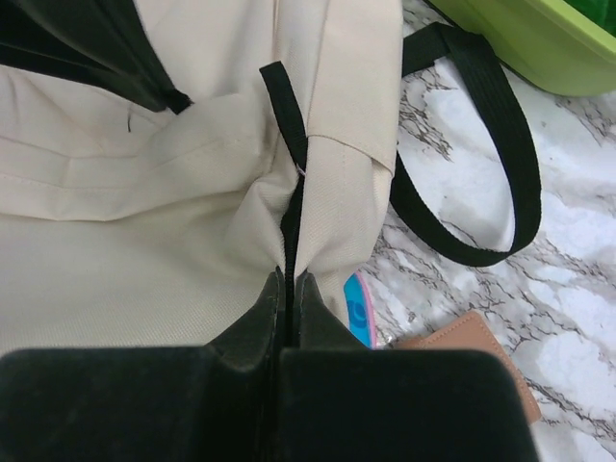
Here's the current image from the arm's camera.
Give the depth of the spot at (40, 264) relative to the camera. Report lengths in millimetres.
190 mm
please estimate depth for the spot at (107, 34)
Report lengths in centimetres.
13.1 cm
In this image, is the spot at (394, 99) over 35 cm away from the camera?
No
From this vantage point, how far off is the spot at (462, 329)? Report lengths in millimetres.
244 mm
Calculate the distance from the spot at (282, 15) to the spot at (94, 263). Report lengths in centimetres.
16.1 cm
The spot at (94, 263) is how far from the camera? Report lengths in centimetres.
18.9 cm
